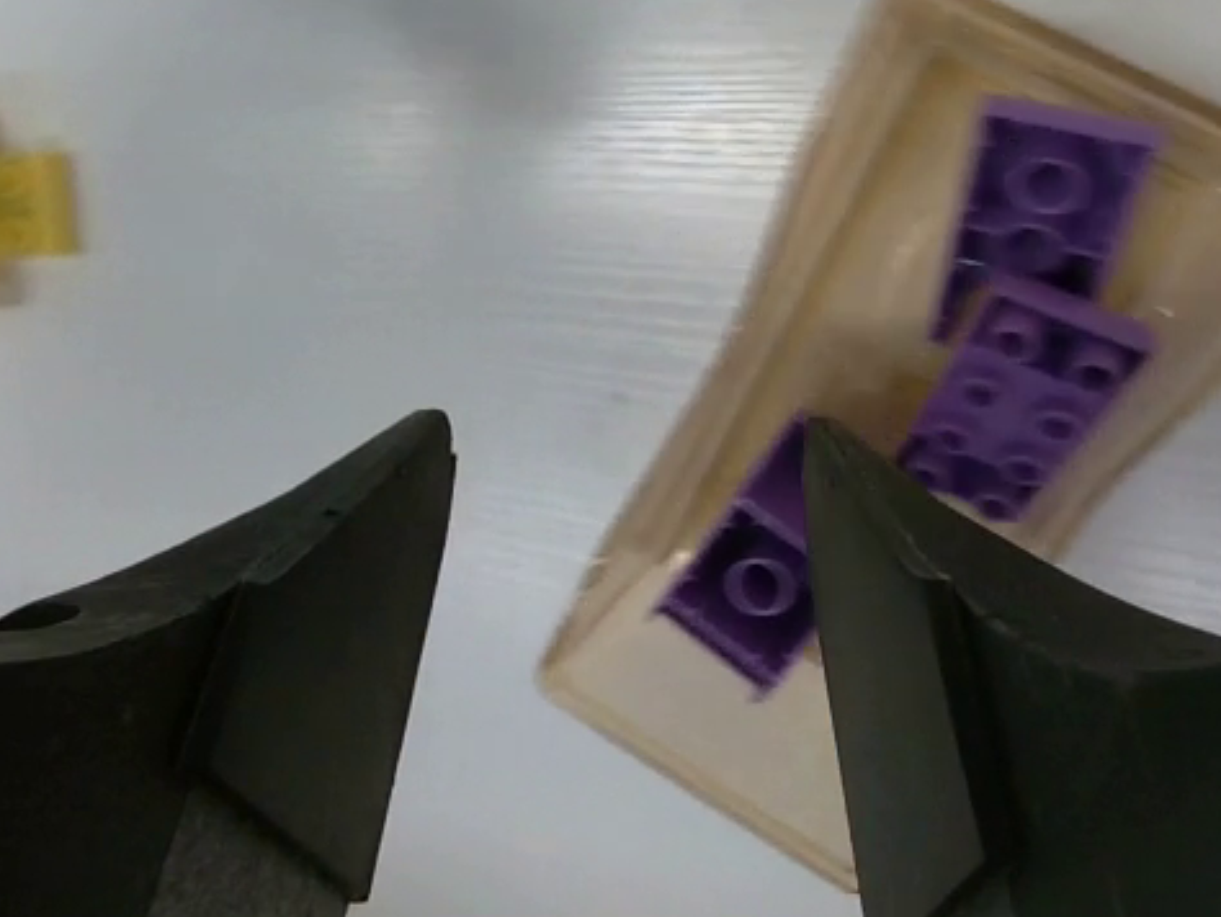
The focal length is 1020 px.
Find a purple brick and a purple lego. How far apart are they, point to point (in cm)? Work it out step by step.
Purple brick: pixel (738, 598), depth ≈ 21.0 cm
Purple lego: pixel (1060, 173), depth ≈ 19.3 cm
Gap in the image plane ≈ 10.5 cm
Depth gap = 21.0 − 19.3 = 1.7 cm
Straight-line distance = √(gap in the image plane² + depth gap²) = √(10.5² + 1.7²) = 10.6 cm
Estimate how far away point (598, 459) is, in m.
0.270
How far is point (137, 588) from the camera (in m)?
0.084
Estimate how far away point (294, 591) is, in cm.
9.1
